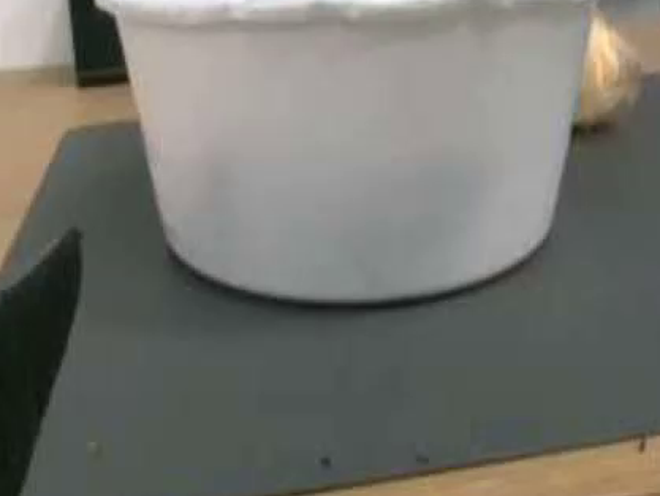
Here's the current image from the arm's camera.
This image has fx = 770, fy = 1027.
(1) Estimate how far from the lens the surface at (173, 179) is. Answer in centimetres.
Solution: 31.6
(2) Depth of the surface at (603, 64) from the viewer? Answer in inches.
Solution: 19.0
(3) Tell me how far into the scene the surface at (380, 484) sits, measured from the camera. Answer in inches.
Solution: 8.7
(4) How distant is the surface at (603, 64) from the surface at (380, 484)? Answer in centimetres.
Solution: 33.3
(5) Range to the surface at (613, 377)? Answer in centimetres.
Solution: 26.0
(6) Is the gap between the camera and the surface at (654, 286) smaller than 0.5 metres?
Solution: yes
